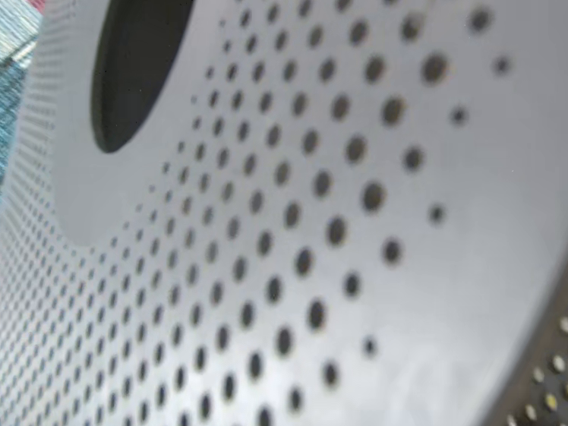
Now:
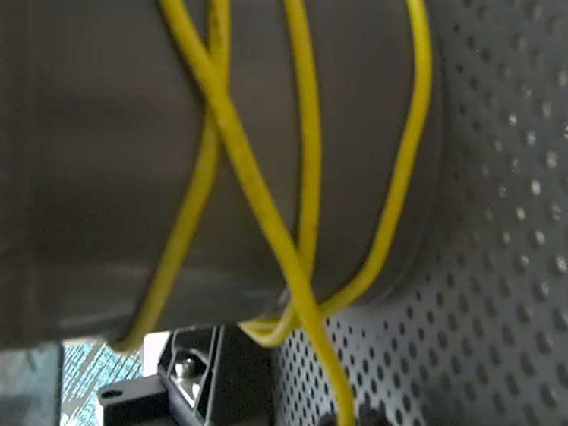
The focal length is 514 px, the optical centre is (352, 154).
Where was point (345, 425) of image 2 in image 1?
moved
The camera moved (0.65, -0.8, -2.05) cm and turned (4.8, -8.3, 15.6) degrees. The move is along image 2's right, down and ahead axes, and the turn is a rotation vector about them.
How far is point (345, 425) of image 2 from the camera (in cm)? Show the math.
In image 1: it moved, so can't triangulate
Depth ≈ 9.1 cm
